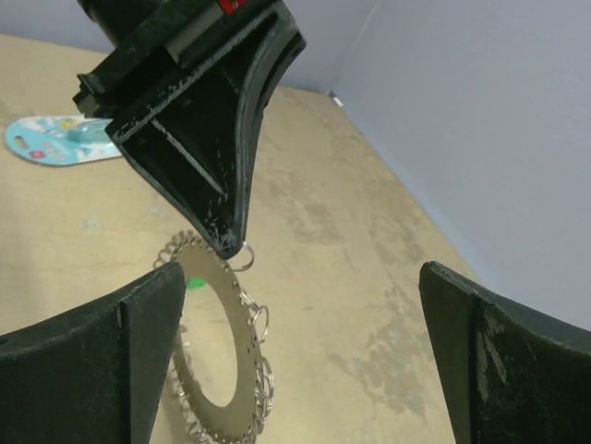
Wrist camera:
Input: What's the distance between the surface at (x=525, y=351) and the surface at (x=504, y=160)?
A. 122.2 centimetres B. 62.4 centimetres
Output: B
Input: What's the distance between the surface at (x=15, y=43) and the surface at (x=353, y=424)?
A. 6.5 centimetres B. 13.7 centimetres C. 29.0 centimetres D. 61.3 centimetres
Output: D
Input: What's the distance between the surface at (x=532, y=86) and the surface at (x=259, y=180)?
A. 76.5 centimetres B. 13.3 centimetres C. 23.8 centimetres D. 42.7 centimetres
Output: D
